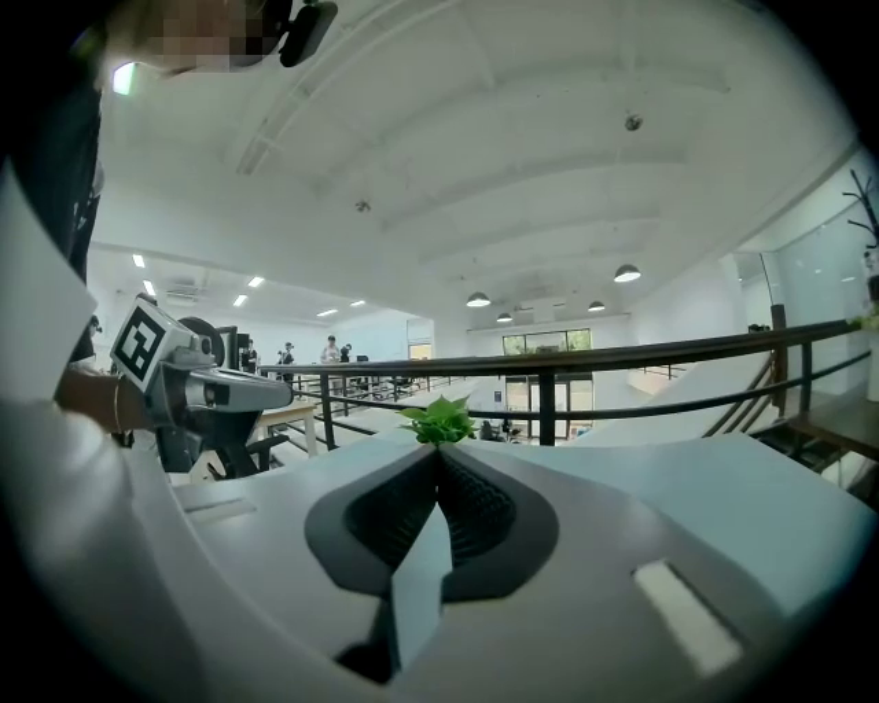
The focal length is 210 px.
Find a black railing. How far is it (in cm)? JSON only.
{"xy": [550, 370], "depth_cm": 70.7}
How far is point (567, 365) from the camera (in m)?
0.669
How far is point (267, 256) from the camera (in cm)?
223.7
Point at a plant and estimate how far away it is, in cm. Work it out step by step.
Location: (441, 420)
Edges: (411, 430), (468, 413)
Span in the image = sqrt((468 - 411)^2 + (430 - 413)^2) = 59 px
Real span: about 13.1 cm
Depth = focal length * real span / span in the image = 210 * 13.1 / 59 = 46.6 cm
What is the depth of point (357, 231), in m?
3.428
